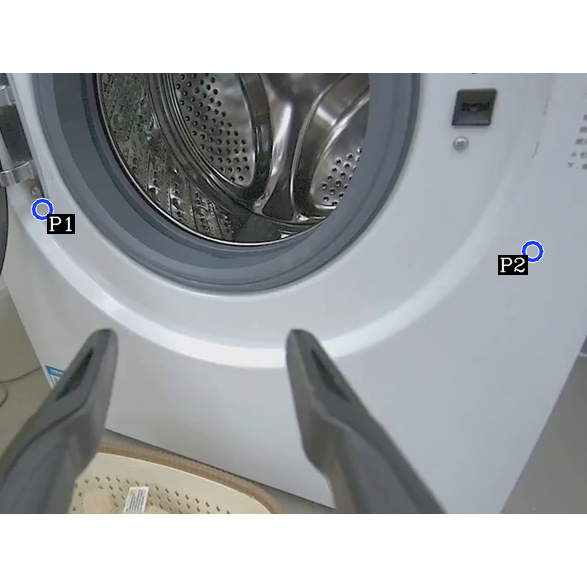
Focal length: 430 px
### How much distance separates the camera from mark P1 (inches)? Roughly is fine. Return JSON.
{"answer_in": 17}

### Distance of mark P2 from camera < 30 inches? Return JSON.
{"answer": true}

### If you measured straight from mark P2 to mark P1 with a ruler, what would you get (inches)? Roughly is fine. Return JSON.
{"answer_in": 18}

